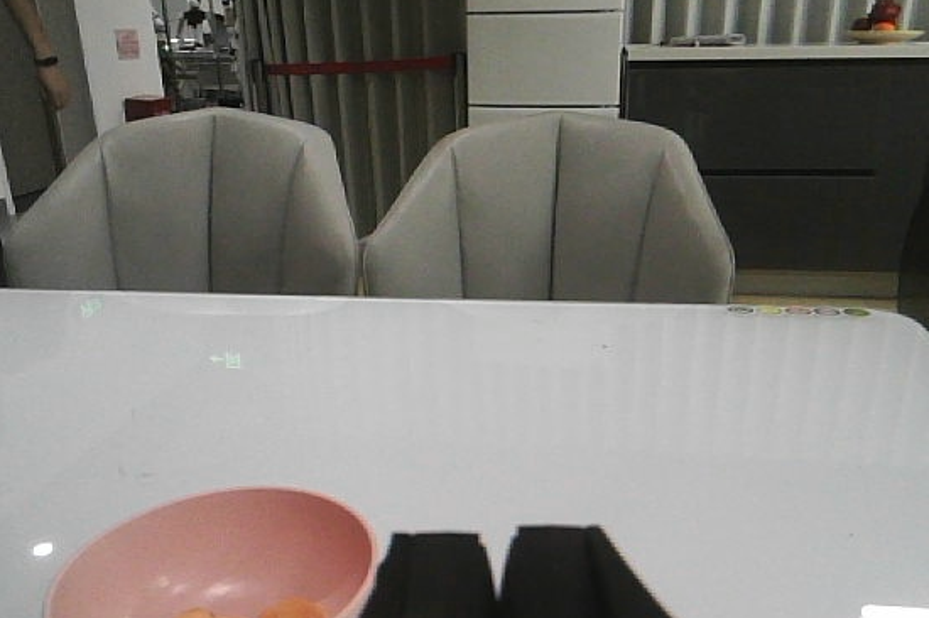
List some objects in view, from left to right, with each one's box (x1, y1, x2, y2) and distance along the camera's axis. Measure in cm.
1. gray upholstered chair: [7, 108, 358, 294], 123.0 cm
2. gray upholstered chair: [361, 113, 735, 302], 115.9 cm

